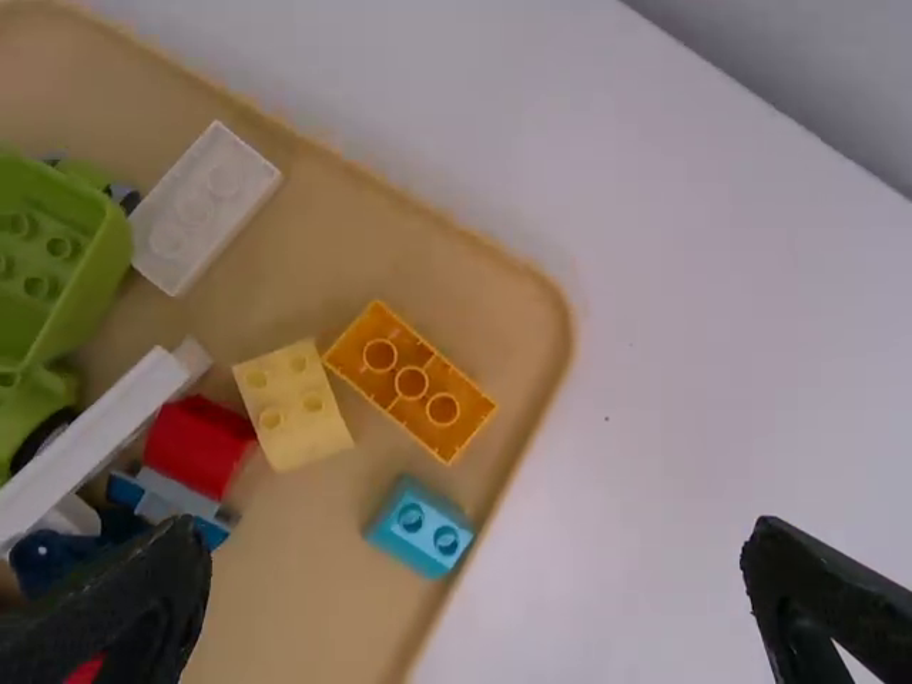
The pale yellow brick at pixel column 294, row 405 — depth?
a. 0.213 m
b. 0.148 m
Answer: a
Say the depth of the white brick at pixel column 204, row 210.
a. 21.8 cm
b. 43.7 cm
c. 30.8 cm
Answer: a
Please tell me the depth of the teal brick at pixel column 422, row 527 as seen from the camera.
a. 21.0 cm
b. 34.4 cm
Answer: a
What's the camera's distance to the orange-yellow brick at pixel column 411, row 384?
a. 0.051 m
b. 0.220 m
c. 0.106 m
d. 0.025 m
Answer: b
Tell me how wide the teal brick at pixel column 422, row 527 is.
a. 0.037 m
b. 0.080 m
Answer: a
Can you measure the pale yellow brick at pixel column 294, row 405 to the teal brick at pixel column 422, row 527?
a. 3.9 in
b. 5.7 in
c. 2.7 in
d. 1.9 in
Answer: c
